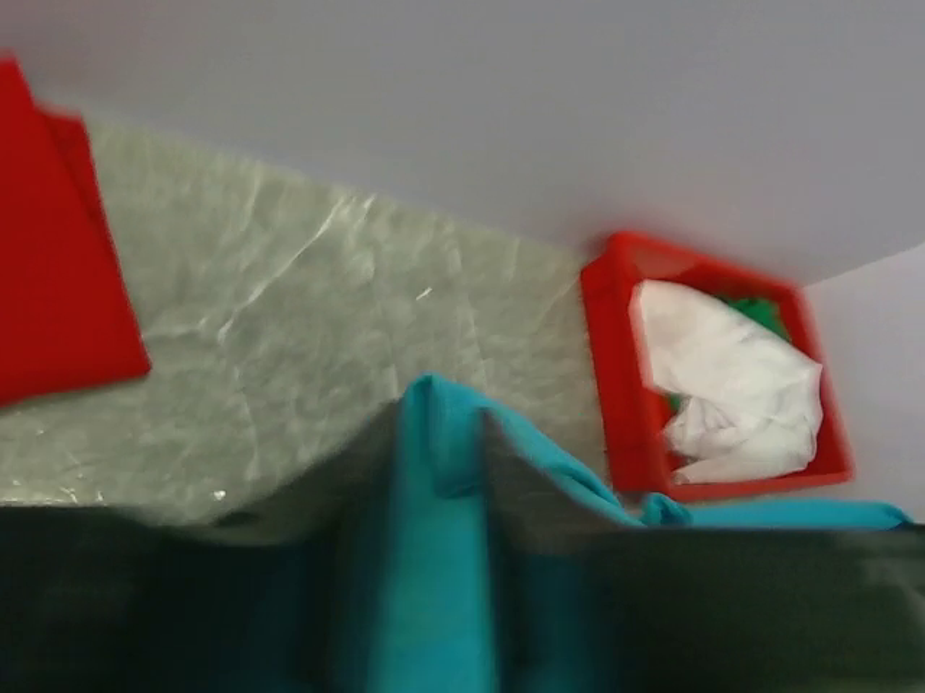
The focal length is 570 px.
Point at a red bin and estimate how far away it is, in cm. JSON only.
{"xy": [633, 410], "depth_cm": 58.1}
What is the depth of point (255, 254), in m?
0.452
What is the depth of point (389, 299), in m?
0.513
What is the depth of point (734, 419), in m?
0.662
